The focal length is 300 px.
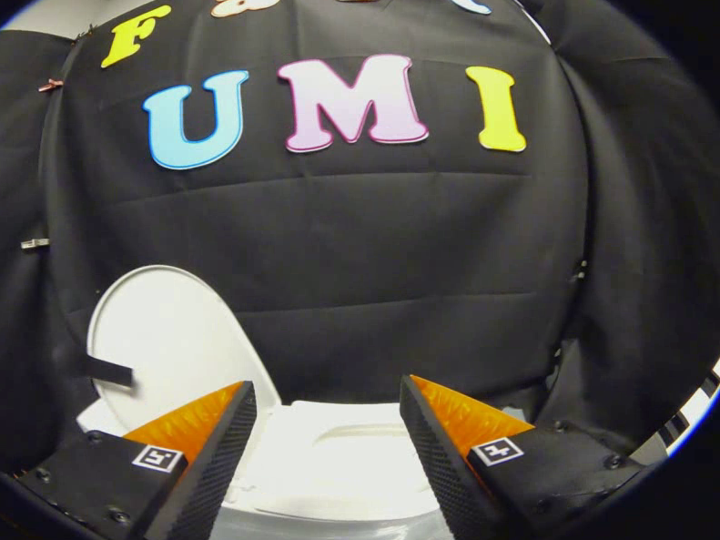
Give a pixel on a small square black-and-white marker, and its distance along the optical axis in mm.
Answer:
[157, 458], 57 mm

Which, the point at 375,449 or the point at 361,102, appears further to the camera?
the point at 361,102

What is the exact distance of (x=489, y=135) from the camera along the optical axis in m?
0.708

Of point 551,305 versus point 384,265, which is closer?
point 384,265

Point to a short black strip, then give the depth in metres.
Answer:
(106, 371), 0.230 metres

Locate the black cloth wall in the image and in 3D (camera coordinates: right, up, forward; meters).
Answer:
(374, 243), at (0.039, 0.078, 0.771)

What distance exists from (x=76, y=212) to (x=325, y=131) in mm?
882

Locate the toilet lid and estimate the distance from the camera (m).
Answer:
(165, 334), 0.365 m

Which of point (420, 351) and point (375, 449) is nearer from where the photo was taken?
point (375, 449)

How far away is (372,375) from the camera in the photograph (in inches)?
34.52

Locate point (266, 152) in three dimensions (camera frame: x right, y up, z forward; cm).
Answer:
(-23.3, 34.6, 68.1)

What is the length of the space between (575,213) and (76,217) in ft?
5.519

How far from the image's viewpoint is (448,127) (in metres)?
0.699

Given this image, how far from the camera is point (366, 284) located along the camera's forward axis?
798 millimetres

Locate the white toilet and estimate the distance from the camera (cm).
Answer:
[329, 462], 48.4 cm

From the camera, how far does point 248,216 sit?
0.720m

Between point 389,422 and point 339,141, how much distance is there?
2.503 feet

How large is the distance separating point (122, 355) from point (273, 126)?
68.3 centimetres

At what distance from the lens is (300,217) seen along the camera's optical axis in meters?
0.736

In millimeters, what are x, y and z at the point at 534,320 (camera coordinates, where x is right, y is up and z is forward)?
(601, -195, 882)

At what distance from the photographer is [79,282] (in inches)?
27.31

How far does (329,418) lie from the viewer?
559 mm
